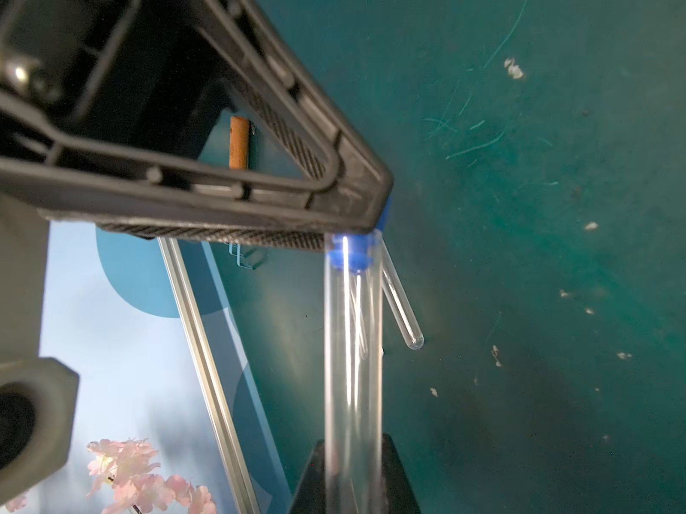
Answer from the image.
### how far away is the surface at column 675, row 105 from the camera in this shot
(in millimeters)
It's about 103 millimeters away.

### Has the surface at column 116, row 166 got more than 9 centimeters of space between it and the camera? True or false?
false

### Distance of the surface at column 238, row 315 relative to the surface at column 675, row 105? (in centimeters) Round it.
Somewhere around 56 centimeters.

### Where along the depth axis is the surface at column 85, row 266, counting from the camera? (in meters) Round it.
Close to 0.51 meters.

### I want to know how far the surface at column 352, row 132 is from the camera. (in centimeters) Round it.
7 centimeters or so.

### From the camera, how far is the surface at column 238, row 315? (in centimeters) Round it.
I'd say 54 centimeters.

